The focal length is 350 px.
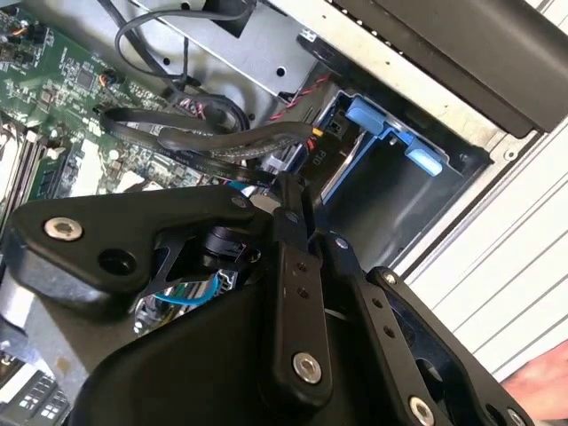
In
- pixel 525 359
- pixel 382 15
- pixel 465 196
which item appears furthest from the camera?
pixel 525 359

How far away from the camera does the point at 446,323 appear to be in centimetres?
37.2

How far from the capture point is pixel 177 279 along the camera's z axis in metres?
0.106

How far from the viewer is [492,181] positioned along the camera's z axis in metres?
0.143

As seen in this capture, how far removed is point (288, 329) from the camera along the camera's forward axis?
2.84 inches

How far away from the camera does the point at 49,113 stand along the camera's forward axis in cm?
30.2

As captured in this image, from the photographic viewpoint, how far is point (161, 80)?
283 millimetres

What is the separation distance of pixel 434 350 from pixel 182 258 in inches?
3.03

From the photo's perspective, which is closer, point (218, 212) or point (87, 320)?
point (87, 320)

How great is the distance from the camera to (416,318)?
4.09 inches

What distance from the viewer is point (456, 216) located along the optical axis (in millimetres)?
150

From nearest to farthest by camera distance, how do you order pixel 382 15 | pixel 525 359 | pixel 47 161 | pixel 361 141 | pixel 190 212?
pixel 190 212 → pixel 382 15 → pixel 361 141 → pixel 47 161 → pixel 525 359

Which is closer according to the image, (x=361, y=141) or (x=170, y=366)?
(x=170, y=366)

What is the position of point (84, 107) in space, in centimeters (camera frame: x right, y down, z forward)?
(-16.9, -8.8, 29.8)

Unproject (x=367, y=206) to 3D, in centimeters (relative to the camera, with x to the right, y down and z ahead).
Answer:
(5.9, -0.3, 24.2)

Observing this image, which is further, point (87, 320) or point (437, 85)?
point (437, 85)

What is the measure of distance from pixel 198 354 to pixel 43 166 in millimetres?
305

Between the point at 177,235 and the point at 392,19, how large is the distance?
0.103 m

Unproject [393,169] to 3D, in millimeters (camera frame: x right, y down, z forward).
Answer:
(75, -28, 236)

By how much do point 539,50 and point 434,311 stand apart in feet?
0.984

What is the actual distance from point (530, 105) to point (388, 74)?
2.10 inches

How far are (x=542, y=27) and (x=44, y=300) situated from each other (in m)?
0.172

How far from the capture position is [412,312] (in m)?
0.106
